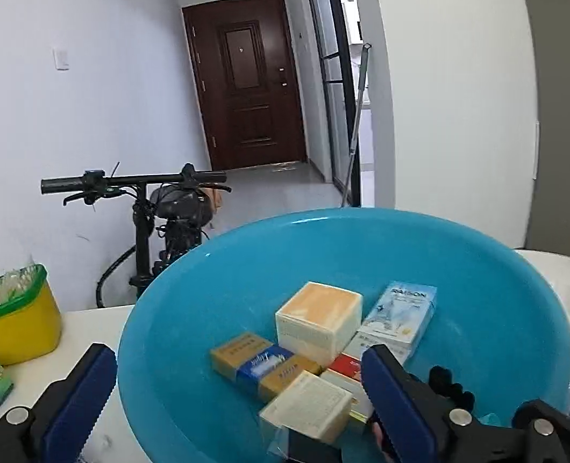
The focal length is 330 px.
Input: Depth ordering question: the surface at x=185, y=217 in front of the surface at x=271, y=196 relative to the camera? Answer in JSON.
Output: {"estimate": true}
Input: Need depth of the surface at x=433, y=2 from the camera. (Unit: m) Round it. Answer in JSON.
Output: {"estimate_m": 1.1}
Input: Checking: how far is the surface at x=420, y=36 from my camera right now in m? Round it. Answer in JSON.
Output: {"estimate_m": 1.2}
